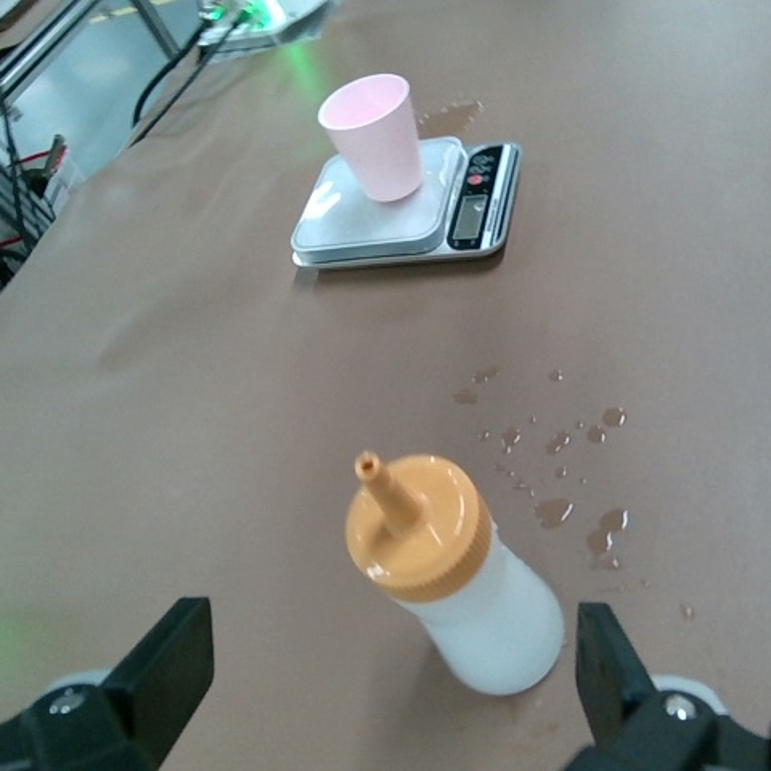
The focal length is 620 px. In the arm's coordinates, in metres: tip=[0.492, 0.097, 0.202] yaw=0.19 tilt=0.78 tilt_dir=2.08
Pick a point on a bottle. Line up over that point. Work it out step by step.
Bottle: pixel (424, 542)
Spot straight below the gripper: (540, 715)
Gap right in the picture: about -0.007 m
Gap up in the picture: about 0.036 m
Picture right, in the arm's axes = (cos(yaw), sin(yaw)) = (cos(0.19), sin(0.19)) = (0.982, 0.189)
Picture up, in the arm's axes = (-sin(yaw), cos(yaw)) = (-0.189, 0.982)
Move = gap right * picture right + gap up * picture up = -0.007 * (0.982, 0.189) + 0.036 * (-0.189, 0.982) = (-0.014, 0.034) m
Goal = tip + move = (0.492, 0.097) + (-0.014, 0.034) = (0.478, 0.131) m
Length of the move = sqrt((-0.014)^2 + 0.034^2) = 0.037 m
Lined up before the move (within 0.02 m)? 0.037 >= 0.02, so no
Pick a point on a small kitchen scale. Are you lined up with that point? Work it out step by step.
Small kitchen scale: pixel (456, 217)
Spot straight below the gripper: (540, 715)
Gap right in the picture: about -0.026 m
Gap up in the picture: about 0.388 m
Picture right, in the arm's axes = (cos(yaw), sin(yaw)) = (cos(0.19), sin(0.19)) = (0.982, 0.189)
Picture up, in the arm's axes = (-sin(yaw), cos(yaw)) = (-0.189, 0.982)
Move = gap right * picture right + gap up * picture up = -0.026 * (0.982, 0.189) + 0.388 * (-0.189, 0.982) = (-0.099, 0.376) m
Goal = tip + move = (0.492, 0.097) + (-0.099, 0.376) = (0.393, 0.473) m
Length of the move = sqrt((-0.099)^2 + 0.376^2) = 0.389 m
Lined up (within 0.02 m)? 0.389 >= 0.02, so no
